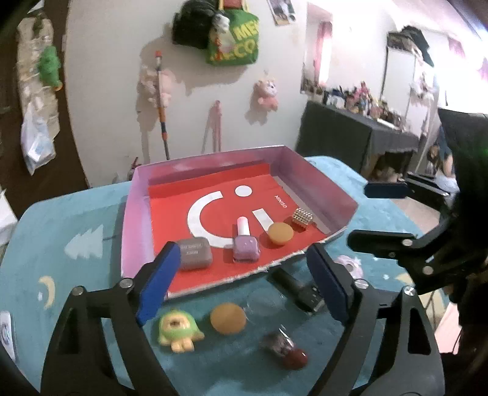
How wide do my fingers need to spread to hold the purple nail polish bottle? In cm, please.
My estimate is 3.0 centimeters.

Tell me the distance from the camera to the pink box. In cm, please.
The depth is 30.0 centimeters.

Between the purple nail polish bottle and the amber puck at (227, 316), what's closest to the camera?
The amber puck is nearer.

